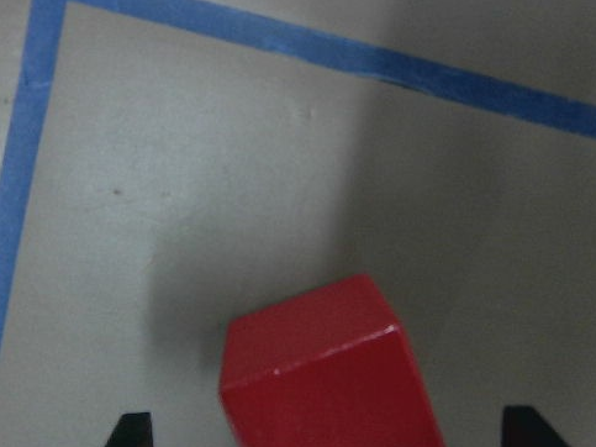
- Which way in the onboard image, up or down, gets the tool pointing at the block? Reply in plain English.
- Shift up, then it points at the block.
